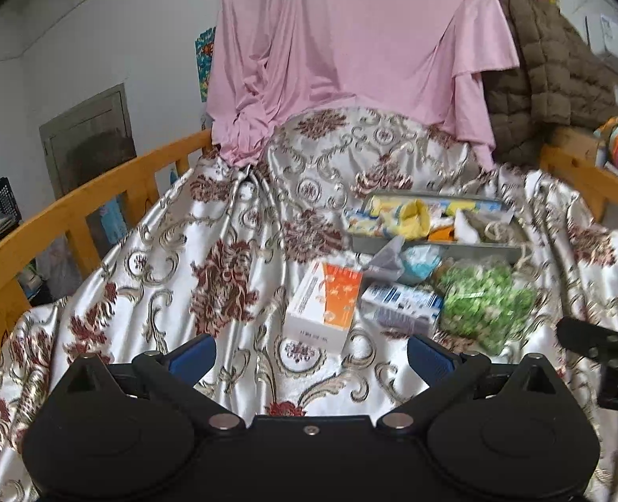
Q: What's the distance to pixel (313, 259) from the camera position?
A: 50.7 centimetres
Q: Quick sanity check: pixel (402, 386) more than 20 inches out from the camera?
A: no
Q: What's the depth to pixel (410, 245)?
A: 50.6 centimetres
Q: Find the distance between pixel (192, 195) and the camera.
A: 57.2 centimetres
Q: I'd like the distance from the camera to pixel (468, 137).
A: 78.0 centimetres
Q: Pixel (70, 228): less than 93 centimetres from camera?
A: yes
